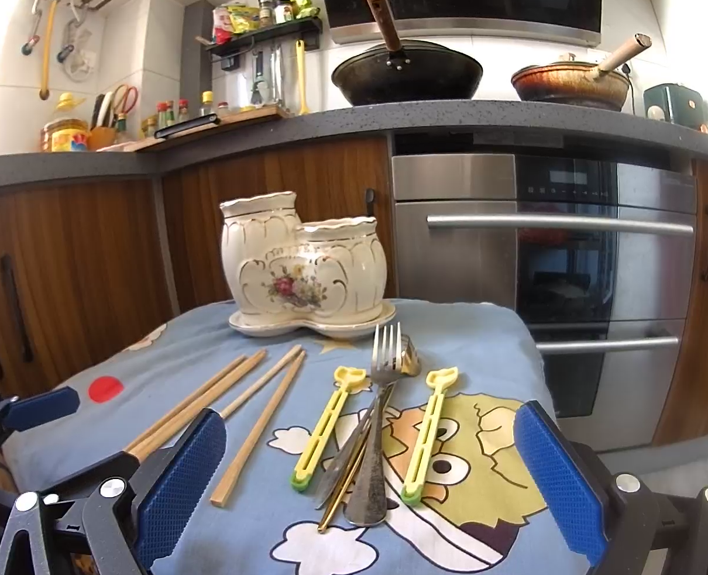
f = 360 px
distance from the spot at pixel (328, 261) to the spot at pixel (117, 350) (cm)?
approx. 48.1 cm
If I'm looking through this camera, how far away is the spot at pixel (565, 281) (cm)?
approx. 54.1 cm
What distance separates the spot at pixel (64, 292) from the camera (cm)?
approx. 43.6 cm
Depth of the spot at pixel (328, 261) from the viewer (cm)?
approx. 32.9 cm
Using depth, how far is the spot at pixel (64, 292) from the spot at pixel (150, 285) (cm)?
approx. 21.2 cm
